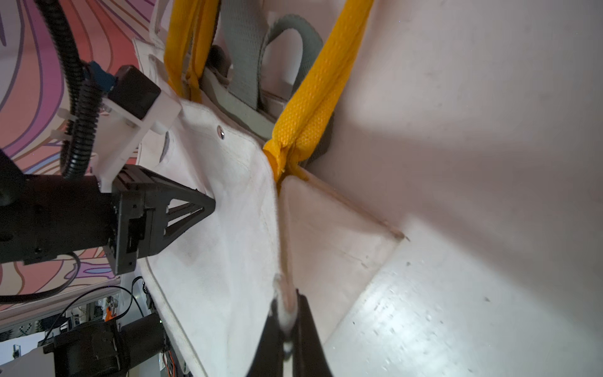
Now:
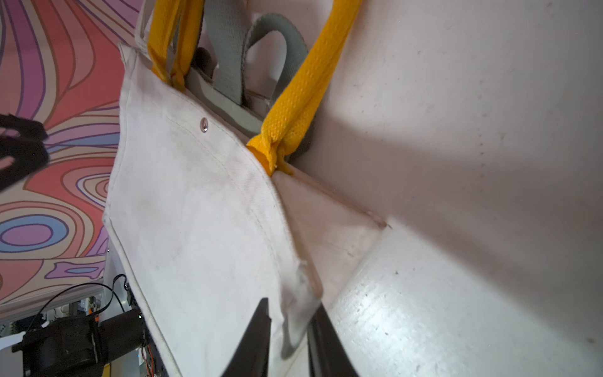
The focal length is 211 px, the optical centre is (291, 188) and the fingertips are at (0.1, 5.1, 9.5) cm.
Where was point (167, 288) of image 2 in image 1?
[188, 293]
